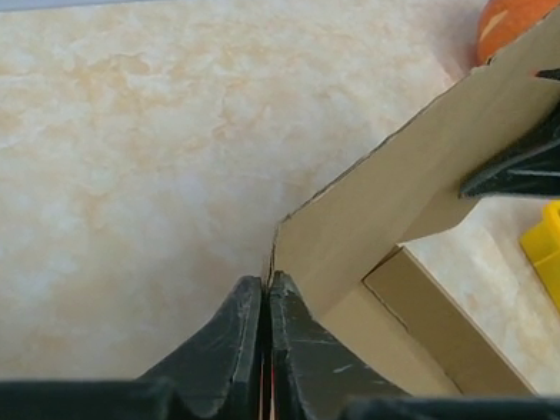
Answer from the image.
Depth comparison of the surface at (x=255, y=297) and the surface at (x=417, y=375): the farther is the surface at (x=417, y=375).
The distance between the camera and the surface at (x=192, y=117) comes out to 52.7 centimeters.
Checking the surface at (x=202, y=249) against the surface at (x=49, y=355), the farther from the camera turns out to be the surface at (x=202, y=249).
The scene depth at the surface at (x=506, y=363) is 45.9 centimeters.
